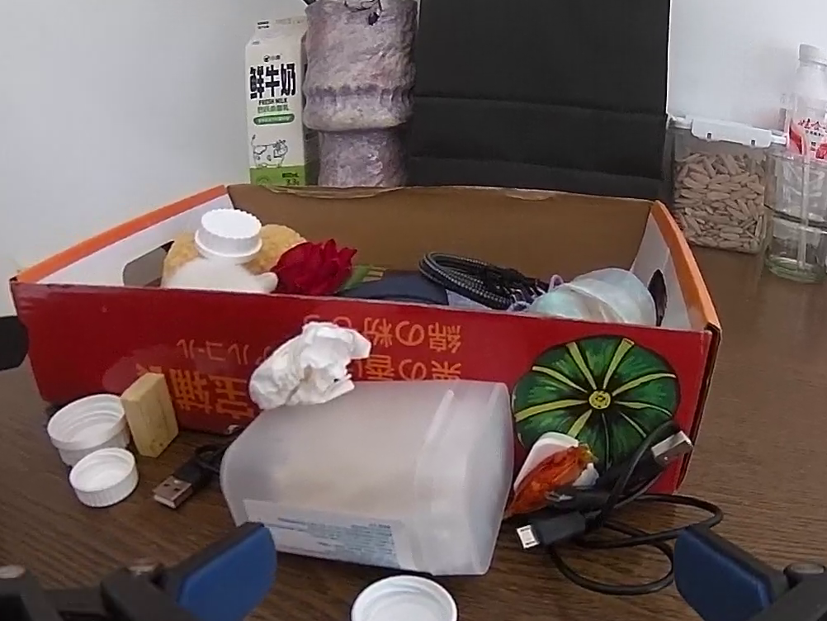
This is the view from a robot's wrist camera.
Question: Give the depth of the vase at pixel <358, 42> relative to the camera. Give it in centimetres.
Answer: I'd say 56.0 centimetres.

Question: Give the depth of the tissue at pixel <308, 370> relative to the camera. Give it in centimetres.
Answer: I'd say 18.8 centimetres.

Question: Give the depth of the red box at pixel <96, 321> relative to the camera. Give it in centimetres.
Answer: I'd say 24.0 centimetres.

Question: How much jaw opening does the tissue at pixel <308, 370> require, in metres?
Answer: 0.024 metres or so.

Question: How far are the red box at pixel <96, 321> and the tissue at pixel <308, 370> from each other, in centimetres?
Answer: Estimated: 13.2 centimetres.

